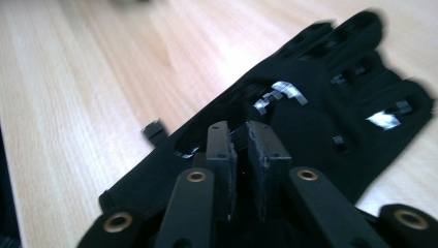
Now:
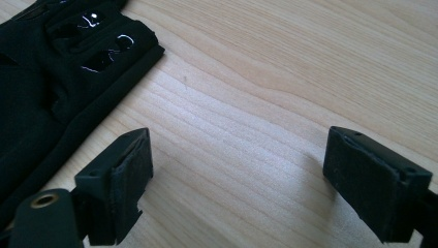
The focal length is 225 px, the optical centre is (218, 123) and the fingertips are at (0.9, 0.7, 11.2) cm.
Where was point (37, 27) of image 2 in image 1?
[323, 68]
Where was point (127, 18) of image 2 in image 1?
[394, 74]
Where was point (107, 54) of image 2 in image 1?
[392, 112]
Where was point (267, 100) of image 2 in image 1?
out of view
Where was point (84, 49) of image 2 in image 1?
[367, 100]
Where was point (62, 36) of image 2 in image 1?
[344, 82]
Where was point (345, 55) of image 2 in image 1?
out of view
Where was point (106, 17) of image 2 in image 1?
[373, 66]
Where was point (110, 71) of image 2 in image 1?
[396, 132]
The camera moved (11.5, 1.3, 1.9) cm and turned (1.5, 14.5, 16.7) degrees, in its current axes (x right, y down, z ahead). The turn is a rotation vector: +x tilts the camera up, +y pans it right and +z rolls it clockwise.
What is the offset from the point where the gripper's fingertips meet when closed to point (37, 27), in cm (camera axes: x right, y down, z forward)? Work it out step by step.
In image 1: (323, 68)
Lens distortion: small
With the camera's turn undone = (323, 68) rotated by (-1.5, -14.5, -16.7) degrees = (243, 60)
Shift in x = 243 − 37 = 206 px
Pixels from centre = 243 − 218 = 25 px
Depth = (focal length × move right − pixels from centre × move ahead) ÷ shift = (225 × 11.5 − 25 × 1.9) ÷ 206 = (2587.5 − 47.5) ÷ 206 = 2540 ÷ 206 = 12.3 cm
Right of the camera = (x − centre x) × depth ÷ focal length = (37 − 218) × 12.3 ÷ 225 = -9.9 cm
Down from the camera = (y − centre y) × depth ÷ focal length = (27 − 123) × 12.3 ÷ 225 = -5.2 cm
From the fingertips = (right, down, depth) − fingertips = (-9.9, -5.2, 12.3) − (0.9, 0.7, 11.2) = (-10.8, -5.9, 1.1) cm
Between the fingers? no
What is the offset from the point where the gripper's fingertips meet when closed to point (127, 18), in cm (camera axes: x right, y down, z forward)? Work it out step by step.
In image 1: (394, 74)
Lens distortion: small
With the camera's turn undone = (394, 74) rotated by (-1.5, -14.5, -16.7) degrees = (299, 52)
Shift in x = 299 − 127 = 172 px
Pixels from centre = 299 − 218 = 81 px
Depth = (focal length × move right − pixels from centre × move ahead) ÷ shift = (225 × 11.5 − 81 × 1.9) ÷ 172 = (2587.5 − 153.9) ÷ 172 = 2433.6 ÷ 172 = 14.1 cm
Right of the camera = (x − centre x) × depth ÷ focal length = (127 − 218) × 14.1 ÷ 225 = -5.7 cm
Down from the camera = (y − centre y) × depth ÷ focal length = (18 − 123) × 14.1 ÷ 225 = -6.6 cm
From the fingertips = (right, down, depth) − fingertips = (-5.7, -6.6, 14.1) − (0.9, 0.7, 11.2) = (-6.6, -7.3, 2.9) cm
Between the fingers? no
